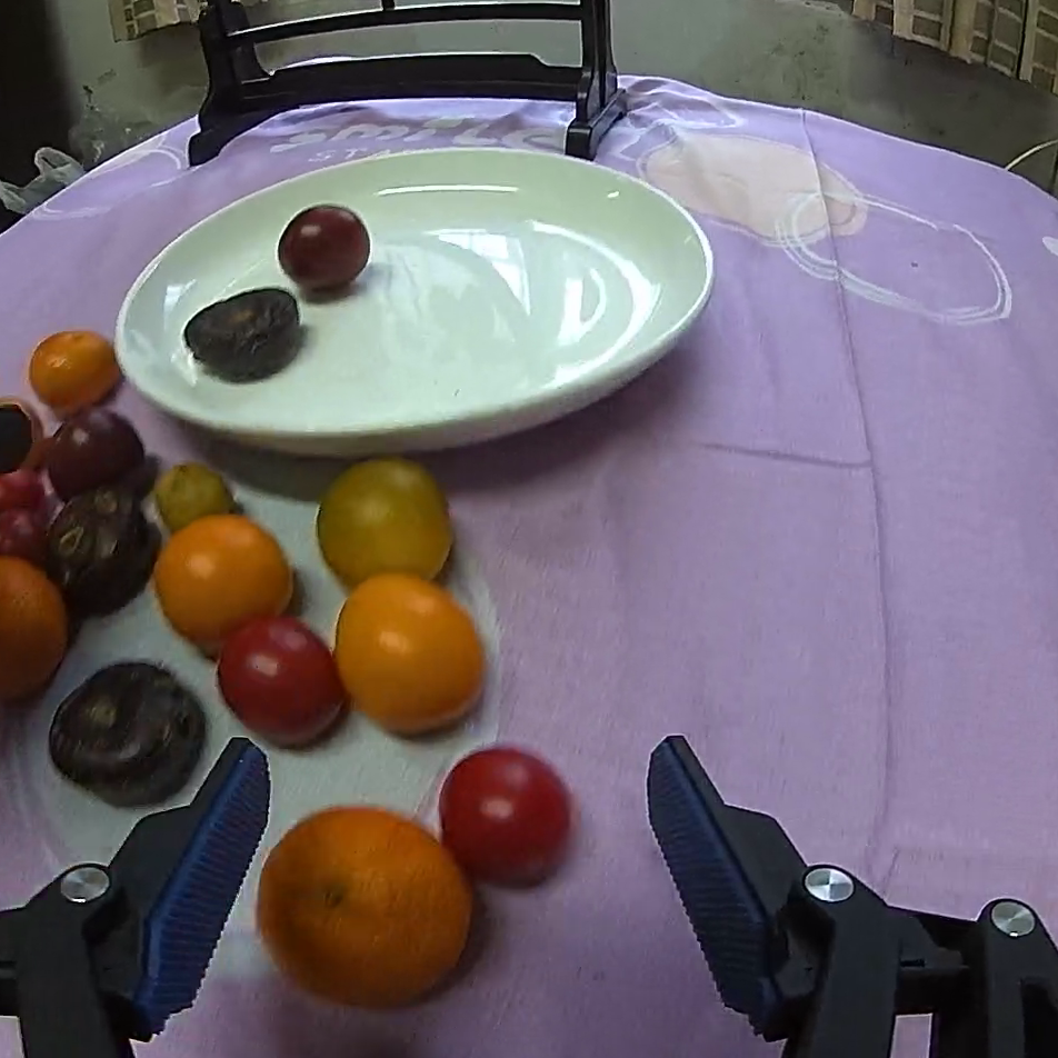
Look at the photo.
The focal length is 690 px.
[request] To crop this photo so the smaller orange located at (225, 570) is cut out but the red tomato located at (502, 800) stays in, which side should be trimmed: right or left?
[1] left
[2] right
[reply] 1
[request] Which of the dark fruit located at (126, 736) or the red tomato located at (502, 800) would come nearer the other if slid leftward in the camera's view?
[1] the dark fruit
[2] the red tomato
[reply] 2
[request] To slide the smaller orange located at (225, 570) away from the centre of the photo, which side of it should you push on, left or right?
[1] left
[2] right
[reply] 2
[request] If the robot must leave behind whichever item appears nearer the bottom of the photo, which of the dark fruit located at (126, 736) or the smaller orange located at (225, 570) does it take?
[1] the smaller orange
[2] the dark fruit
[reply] 1
